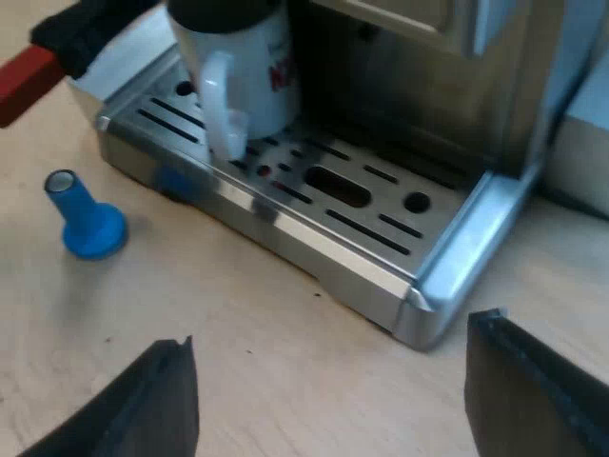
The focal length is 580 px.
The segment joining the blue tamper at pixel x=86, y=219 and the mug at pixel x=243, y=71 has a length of 166 mm.
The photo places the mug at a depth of 392 mm.
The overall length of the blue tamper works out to 72 mm.
